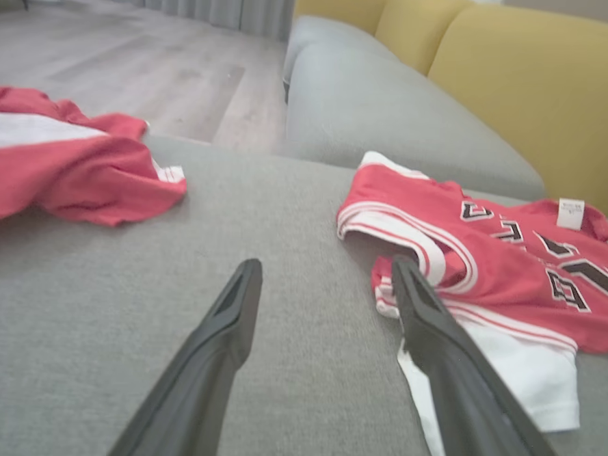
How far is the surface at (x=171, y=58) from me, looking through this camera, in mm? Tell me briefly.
About 2024 mm from the camera.
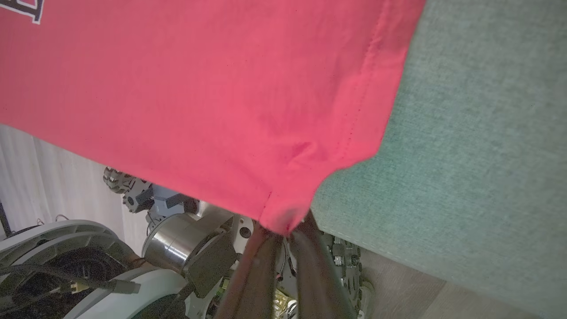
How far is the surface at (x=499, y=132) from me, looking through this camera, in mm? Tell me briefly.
About 100 mm from the camera.
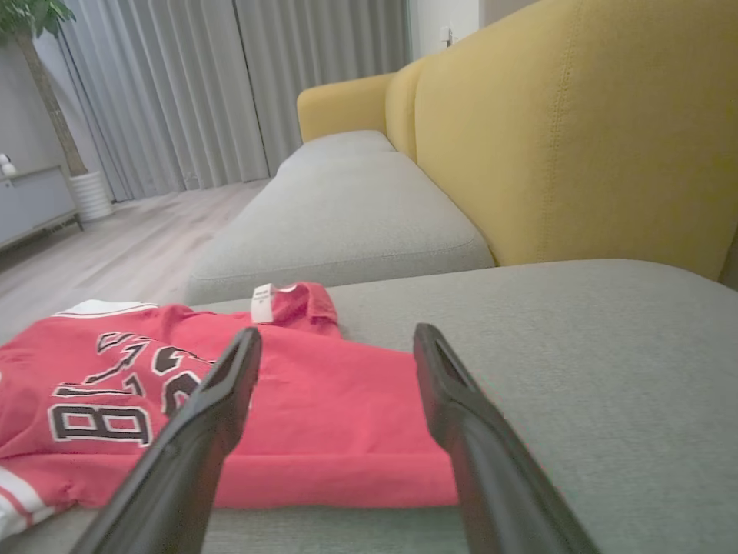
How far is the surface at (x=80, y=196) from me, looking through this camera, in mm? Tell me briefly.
About 2836 mm from the camera.
